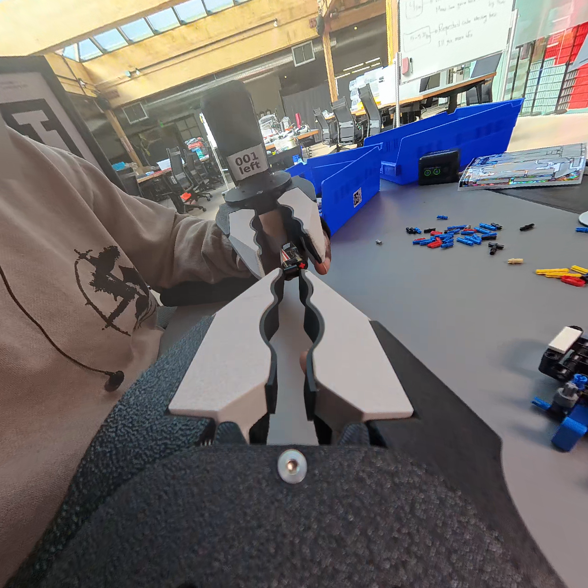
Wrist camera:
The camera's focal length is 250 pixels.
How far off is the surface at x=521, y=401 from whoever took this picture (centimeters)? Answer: ~16.6 centimeters
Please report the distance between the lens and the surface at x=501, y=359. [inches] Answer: ~7.6 inches
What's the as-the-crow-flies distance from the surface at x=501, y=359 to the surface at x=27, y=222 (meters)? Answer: ~0.422 meters
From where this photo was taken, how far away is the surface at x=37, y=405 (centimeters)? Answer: ~18.1 centimeters
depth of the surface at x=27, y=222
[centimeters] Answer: ~22.4 centimeters
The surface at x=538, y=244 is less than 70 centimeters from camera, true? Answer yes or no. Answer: yes
